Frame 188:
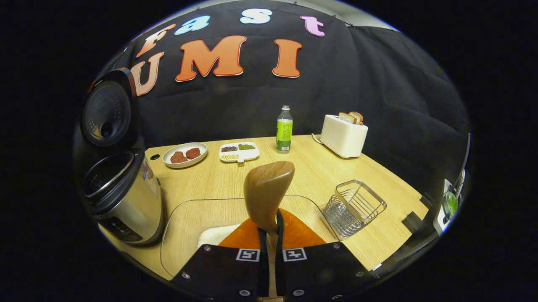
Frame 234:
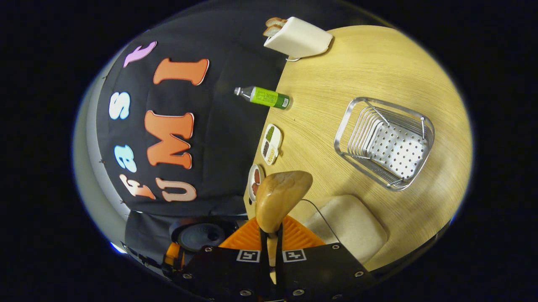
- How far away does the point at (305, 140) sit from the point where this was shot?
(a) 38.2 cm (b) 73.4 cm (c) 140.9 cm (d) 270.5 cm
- (a) 38.2 cm
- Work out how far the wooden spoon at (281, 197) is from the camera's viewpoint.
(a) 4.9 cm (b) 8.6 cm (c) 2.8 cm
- (b) 8.6 cm
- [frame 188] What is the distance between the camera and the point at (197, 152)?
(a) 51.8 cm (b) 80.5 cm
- (a) 51.8 cm
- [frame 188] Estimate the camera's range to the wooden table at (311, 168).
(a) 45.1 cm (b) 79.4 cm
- (a) 45.1 cm
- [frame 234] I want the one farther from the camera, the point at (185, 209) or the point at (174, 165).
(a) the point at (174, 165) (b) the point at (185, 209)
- (b) the point at (185, 209)
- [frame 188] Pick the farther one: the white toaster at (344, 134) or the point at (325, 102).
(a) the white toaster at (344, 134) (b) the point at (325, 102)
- (b) the point at (325, 102)
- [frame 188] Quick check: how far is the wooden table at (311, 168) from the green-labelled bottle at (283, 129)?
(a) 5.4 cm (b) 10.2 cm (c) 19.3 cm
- (c) 19.3 cm
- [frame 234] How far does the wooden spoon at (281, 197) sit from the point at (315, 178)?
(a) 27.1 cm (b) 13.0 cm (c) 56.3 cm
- (a) 27.1 cm
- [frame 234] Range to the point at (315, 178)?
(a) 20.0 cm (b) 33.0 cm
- (b) 33.0 cm
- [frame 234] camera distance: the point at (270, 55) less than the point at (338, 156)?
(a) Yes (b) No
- (b) No
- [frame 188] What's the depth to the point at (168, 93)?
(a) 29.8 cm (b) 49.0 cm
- (b) 49.0 cm
